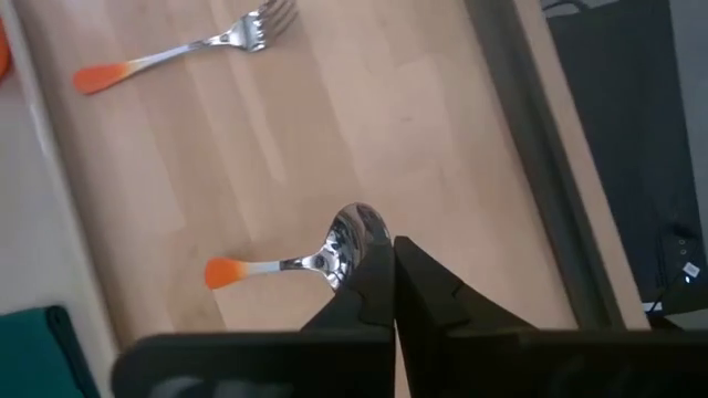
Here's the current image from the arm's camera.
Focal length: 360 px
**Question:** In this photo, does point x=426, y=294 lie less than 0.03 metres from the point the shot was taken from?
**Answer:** nope

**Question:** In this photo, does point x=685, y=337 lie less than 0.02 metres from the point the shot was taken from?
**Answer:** nope

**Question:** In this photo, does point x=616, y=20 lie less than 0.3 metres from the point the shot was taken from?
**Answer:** nope

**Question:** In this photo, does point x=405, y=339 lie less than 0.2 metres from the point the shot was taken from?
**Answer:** yep

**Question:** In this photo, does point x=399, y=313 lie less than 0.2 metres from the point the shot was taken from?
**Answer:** yep

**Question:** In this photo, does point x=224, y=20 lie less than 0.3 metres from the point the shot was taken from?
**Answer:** yep

